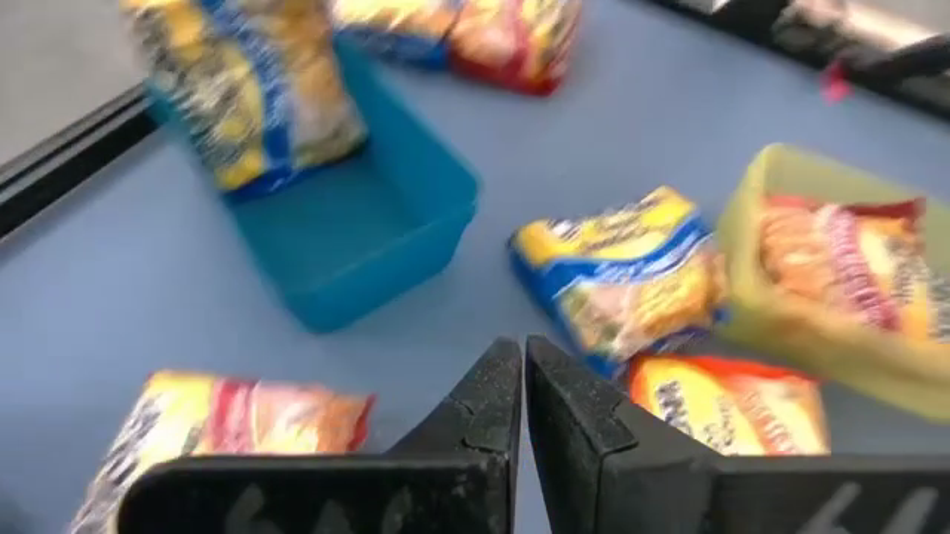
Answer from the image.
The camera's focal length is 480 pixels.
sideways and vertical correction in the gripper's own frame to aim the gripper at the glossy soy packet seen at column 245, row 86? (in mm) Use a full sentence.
Move the gripper 150 millimetres to the left and 62 millimetres up.

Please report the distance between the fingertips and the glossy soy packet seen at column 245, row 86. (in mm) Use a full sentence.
The gap between the jaw tips and the glossy soy packet seen at column 245, row 86 is about 263 millimetres.

